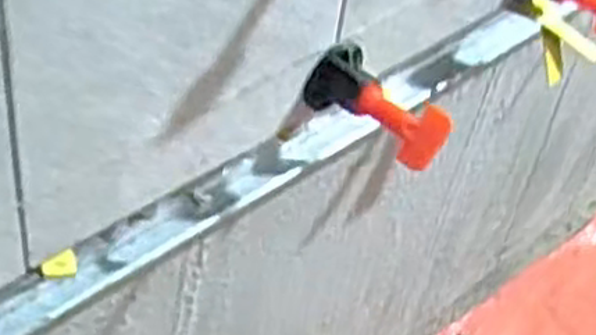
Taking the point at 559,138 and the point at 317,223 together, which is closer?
the point at 317,223

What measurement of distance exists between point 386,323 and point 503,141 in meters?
0.162

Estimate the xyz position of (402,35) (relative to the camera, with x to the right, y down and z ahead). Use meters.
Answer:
(0.047, -0.059, 0.446)

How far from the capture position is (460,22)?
0.474 meters

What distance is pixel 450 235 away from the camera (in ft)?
2.369

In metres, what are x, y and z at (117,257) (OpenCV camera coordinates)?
(-0.076, 0.038, 0.416)

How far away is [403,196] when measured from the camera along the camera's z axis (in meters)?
0.622

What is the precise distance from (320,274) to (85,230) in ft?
0.880

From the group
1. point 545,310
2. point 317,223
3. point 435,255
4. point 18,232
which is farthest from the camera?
point 545,310

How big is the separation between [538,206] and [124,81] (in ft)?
1.871

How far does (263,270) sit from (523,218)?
1.119ft

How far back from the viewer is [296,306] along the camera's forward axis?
61.2cm

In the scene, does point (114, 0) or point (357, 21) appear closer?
point (114, 0)

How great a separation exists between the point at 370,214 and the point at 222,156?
8.93 inches

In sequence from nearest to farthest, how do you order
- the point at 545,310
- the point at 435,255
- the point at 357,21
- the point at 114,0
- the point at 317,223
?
the point at 114,0 → the point at 357,21 → the point at 317,223 → the point at 435,255 → the point at 545,310

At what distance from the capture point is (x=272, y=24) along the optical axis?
36.6 cm

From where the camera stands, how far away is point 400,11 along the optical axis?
430mm

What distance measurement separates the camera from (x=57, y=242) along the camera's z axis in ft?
1.144

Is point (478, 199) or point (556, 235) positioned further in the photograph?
point (556, 235)

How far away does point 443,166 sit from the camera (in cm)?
64.4

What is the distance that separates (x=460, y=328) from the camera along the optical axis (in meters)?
0.833

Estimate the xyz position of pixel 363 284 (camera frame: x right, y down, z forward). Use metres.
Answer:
(0.044, 0.078, 0.669)

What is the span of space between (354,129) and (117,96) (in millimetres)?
178
